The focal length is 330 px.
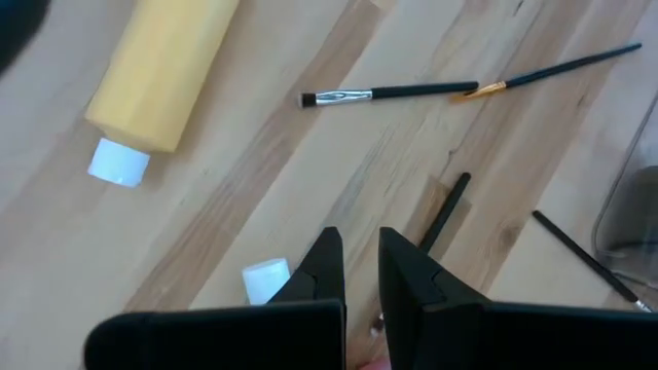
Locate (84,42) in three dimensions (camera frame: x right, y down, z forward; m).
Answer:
(-0.166, -0.098, 0.221)

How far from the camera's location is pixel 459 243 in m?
0.245

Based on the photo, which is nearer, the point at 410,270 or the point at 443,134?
the point at 410,270

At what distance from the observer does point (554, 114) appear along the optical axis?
0.260 meters

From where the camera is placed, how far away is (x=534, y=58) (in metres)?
0.260

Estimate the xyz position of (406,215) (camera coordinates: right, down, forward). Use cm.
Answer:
(5.4, 2.0, 24.1)

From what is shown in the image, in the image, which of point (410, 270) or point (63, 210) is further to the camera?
point (63, 210)

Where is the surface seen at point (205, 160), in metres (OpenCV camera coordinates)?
(-0.086, -0.019, 0.226)

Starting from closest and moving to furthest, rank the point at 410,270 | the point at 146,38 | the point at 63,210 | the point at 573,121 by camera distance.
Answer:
the point at 410,270 < the point at 146,38 < the point at 63,210 < the point at 573,121

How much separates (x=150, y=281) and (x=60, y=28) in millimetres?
179

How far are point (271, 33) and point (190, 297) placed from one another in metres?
0.191

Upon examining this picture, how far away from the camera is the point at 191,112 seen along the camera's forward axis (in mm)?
227

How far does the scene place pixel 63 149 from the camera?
0.709ft

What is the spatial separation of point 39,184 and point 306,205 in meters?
0.174

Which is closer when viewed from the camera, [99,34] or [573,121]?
[99,34]

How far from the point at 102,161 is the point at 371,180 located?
16.6cm

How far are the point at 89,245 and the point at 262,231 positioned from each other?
11.1 centimetres

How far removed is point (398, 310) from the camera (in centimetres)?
8.0

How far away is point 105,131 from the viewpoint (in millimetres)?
181

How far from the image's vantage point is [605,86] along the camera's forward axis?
0.266 meters

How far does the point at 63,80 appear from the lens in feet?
0.716

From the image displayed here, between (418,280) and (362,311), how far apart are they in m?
0.174

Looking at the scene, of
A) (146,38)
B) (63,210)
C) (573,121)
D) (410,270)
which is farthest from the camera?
(573,121)
